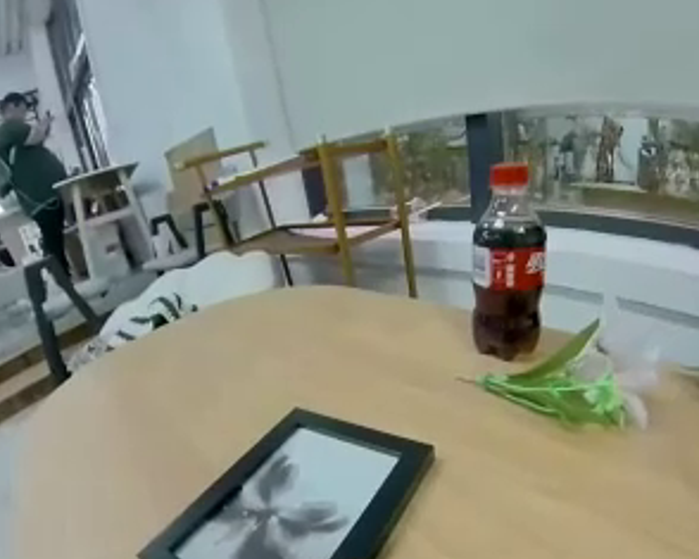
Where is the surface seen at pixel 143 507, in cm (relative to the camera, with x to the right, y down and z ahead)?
(-14.4, 14.9, 18.8)

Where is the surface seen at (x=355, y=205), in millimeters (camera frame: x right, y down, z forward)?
(31, -384, 1930)

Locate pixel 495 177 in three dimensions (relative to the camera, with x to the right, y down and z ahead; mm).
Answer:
(114, -84, 284)

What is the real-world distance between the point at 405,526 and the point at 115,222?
3035mm

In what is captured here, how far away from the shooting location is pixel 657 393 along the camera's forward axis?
0.754 ft

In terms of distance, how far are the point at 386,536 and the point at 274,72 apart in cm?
192.8

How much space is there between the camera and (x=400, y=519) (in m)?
0.162

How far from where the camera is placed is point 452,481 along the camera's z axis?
0.601ft

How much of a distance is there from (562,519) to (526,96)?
3.805ft

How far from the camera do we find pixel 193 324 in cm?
54.5

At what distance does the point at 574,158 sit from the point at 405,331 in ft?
3.389

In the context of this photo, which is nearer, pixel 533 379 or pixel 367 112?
pixel 533 379

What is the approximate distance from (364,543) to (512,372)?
20.4 centimetres

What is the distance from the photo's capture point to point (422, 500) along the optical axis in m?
0.173

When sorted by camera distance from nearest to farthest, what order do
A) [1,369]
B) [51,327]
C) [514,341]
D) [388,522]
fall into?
[388,522], [514,341], [51,327], [1,369]

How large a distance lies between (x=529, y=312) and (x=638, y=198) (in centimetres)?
101.5

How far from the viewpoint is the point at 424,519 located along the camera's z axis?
0.160 meters

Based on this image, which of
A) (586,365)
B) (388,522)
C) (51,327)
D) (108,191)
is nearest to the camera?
(388,522)

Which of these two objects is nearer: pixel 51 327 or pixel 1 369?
pixel 51 327

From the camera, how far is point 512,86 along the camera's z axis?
3.371 ft

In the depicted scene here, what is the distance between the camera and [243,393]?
31.8cm

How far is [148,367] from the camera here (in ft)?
1.371

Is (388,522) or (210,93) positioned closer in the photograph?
(388,522)
